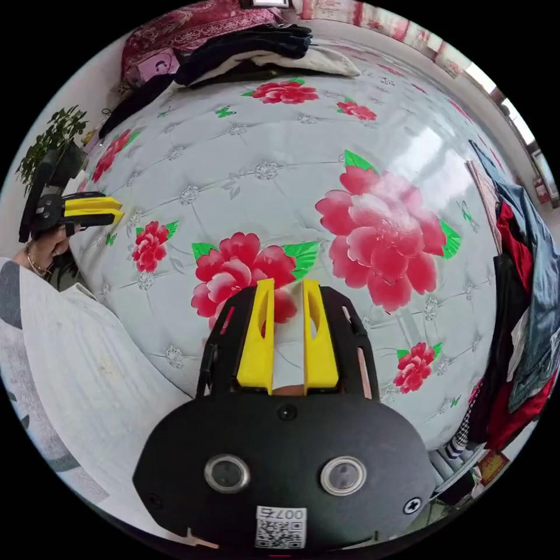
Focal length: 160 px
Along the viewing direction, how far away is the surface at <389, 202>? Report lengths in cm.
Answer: 13.0 cm from the camera.
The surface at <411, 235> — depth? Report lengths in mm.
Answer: Maybe 126 mm.
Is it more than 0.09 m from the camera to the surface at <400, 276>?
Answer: yep
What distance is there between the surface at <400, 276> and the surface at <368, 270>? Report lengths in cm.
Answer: Looks like 3.4 cm.
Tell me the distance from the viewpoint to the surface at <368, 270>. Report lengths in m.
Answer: Somewhere near 0.128 m.
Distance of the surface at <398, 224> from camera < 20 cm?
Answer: yep
